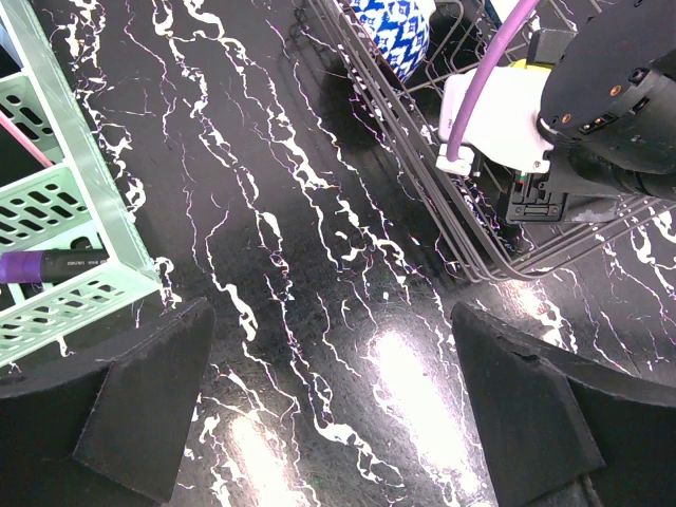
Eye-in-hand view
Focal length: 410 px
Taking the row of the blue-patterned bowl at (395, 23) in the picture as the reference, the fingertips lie below it.
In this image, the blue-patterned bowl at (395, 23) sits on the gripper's right.
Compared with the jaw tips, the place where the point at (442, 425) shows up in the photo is lower.
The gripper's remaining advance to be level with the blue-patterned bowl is 0.269 m.
